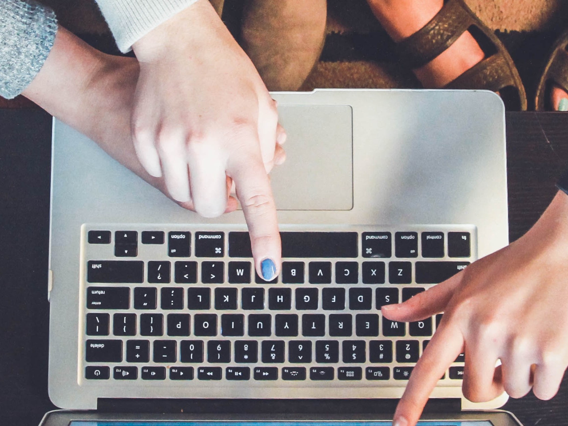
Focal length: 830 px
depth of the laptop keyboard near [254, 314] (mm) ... 584
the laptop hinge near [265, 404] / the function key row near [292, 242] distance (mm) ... 116
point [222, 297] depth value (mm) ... 583
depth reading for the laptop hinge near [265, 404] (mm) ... 591
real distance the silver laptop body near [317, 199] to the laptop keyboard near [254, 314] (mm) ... 94
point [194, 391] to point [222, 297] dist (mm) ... 68
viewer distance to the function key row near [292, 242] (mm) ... 587
